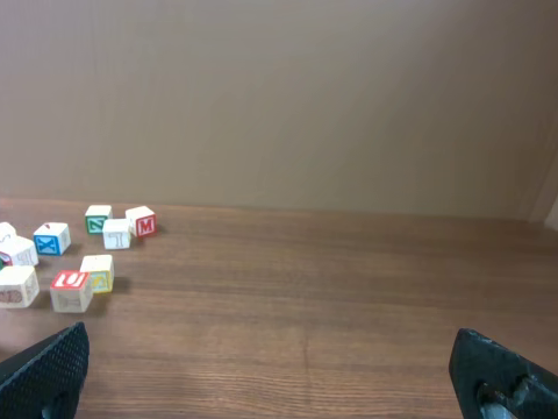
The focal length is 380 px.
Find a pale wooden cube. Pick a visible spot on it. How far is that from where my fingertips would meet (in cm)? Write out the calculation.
Where the fingertips would meet: pixel (268, 347), depth ≈ 9.5 cm
Pale wooden cube: pixel (15, 289), depth ≈ 36.9 cm
Ahead = object depth - fingertip depth = 36.9 - 9.5 = 27.4 cm
Right of the fingertips ≈ -25.1 cm
Down from the fingertips ≈ 4.5 cm
Straight-line distance = √(ahead² + right² + down²) = √(27.4² + (-25.1)² + 4.5²) = 37.4 cm
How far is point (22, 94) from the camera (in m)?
0.554
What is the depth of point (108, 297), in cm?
40.5
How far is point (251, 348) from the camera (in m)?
0.354
